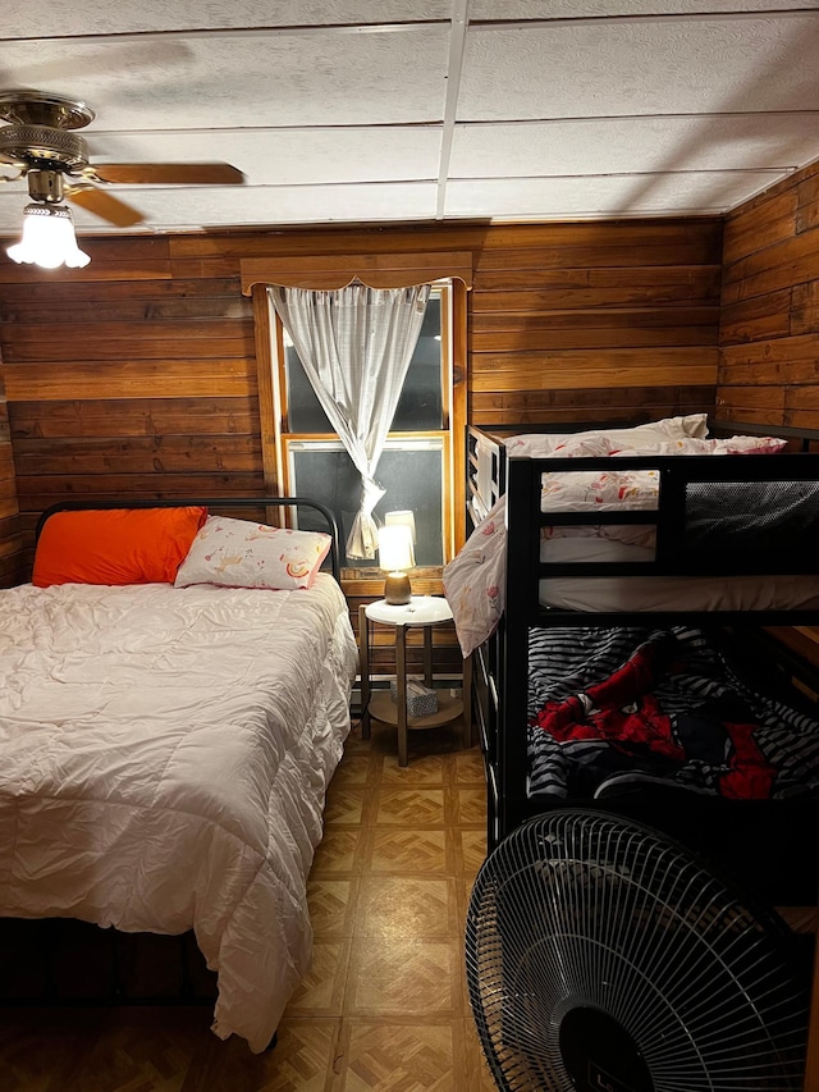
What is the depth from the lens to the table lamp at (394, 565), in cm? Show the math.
Edges: (394, 525), (399, 606)
Actual size across the line of sight ≈ 34.6 cm
Apparent size = √((399 − 394)² + (606 − 525)²) = 81 px
Focal length ≈ 780 px
Distance = focal length × actual size ÷ apparent size = 780 × 34.6 ÷ 81 = 333.2 cm
